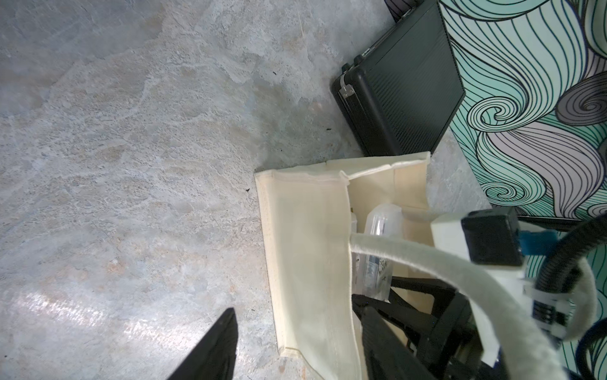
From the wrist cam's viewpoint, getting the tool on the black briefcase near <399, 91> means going up.
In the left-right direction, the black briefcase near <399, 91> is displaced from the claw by 16 centimeters right.
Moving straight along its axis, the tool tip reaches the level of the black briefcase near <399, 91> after 31 centimeters.
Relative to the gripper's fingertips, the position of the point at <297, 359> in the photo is lower.
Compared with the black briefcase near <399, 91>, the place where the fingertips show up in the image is lower.
